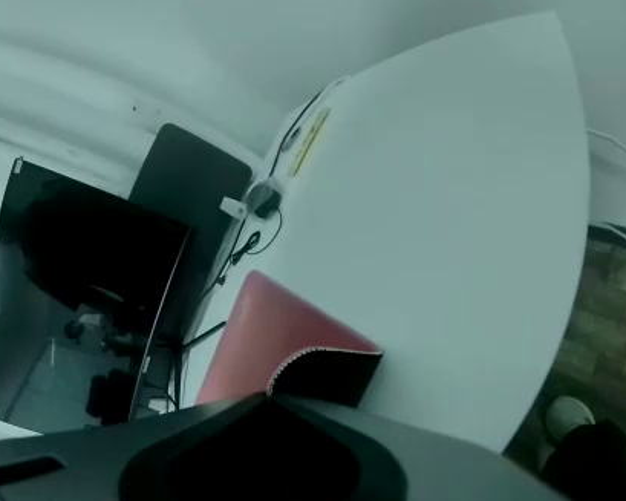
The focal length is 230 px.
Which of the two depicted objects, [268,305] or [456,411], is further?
[268,305]

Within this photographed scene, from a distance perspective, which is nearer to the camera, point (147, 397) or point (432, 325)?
point (432, 325)

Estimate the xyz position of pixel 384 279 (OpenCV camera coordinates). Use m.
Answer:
(0.066, 0.025, 0.209)

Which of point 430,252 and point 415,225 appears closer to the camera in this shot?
point 430,252

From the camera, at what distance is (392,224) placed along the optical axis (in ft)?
0.748

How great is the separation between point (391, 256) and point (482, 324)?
97 mm

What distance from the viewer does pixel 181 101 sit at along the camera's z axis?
0.508 metres

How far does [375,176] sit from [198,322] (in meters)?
0.501

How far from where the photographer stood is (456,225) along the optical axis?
18.0 cm

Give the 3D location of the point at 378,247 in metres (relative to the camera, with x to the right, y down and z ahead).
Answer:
(0.065, -0.004, 0.229)

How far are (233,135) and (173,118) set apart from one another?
6.58 inches

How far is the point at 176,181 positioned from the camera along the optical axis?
1.503 feet

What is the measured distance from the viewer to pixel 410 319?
0.579 feet

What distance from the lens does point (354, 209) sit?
27.5 centimetres

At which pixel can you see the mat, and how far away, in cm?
(285, 343), 26.3 cm

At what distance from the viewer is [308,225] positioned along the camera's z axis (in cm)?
33.1

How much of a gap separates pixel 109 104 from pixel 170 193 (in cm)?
27.9

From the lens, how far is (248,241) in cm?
45.0
